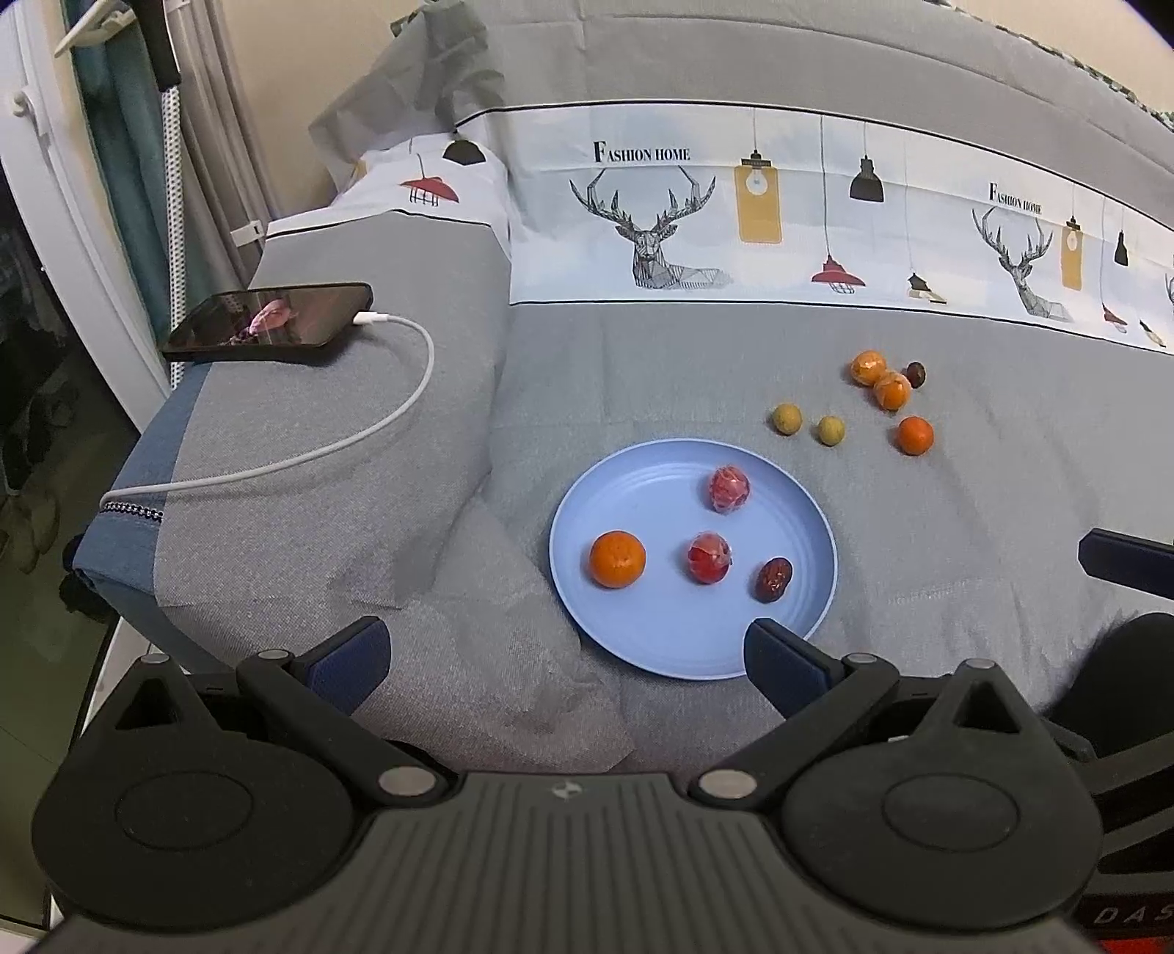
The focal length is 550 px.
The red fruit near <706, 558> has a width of 0.032 meters.
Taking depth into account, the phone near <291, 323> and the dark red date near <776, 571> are 0.358 meters apart.
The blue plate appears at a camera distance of 0.343 meters.
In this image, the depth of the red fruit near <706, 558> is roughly 0.346 meters.
